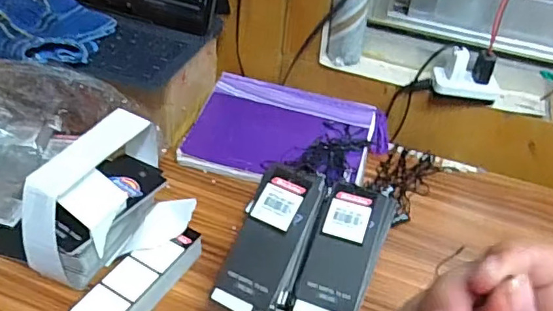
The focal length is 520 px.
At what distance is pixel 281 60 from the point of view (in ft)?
2.148

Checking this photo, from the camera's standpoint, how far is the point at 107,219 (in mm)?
423

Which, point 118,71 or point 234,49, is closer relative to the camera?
point 118,71

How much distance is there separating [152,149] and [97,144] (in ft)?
0.216

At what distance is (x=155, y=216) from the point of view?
0.453m

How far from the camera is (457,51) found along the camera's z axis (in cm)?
57.2

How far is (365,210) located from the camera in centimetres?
45.0

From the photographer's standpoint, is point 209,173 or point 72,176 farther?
point 209,173

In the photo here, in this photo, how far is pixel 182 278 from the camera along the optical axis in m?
0.461

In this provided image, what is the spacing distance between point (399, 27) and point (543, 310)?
522 mm

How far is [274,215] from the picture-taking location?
435 millimetres

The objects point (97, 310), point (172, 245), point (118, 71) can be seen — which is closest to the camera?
point (97, 310)

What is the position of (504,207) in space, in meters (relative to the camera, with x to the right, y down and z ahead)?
(0.251, 0.057, 0.574)

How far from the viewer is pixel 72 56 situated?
1.633 ft

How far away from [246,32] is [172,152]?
0.182m

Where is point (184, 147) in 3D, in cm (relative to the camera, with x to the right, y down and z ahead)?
(-10.5, -0.9, 58.9)

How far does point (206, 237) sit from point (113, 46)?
0.229 meters

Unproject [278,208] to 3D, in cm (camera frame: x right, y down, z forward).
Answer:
(0.2, 4.4, 43.7)

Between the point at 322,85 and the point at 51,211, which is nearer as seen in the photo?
the point at 51,211

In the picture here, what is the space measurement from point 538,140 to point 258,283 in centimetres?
38.0

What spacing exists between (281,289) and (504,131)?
0.342 m

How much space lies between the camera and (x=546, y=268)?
6.52 inches

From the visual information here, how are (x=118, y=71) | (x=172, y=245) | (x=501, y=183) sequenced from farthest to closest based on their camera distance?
(x=501, y=183)
(x=118, y=71)
(x=172, y=245)
